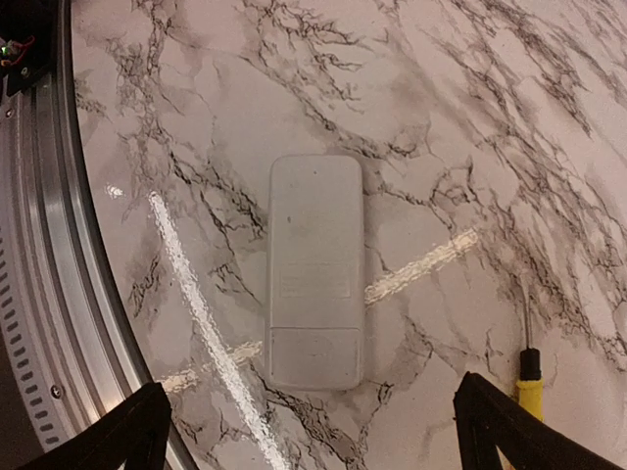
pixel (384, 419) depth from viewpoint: 18 centimetres
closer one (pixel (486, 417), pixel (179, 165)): Pixel (486, 417)
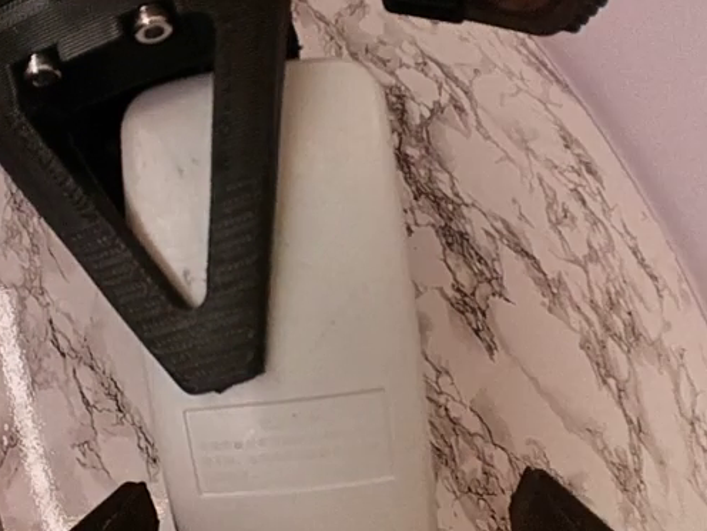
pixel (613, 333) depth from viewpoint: 43 centimetres
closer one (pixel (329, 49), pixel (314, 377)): Pixel (314, 377)
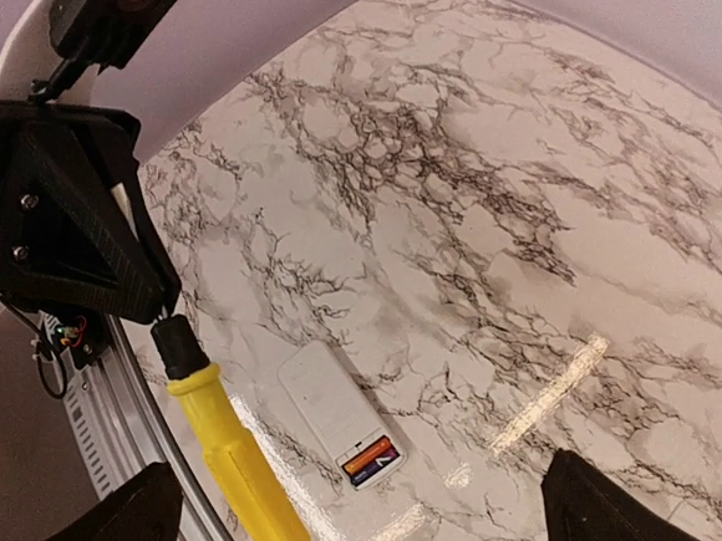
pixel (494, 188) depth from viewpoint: 41 centimetres
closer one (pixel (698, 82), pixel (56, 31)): Pixel (56, 31)
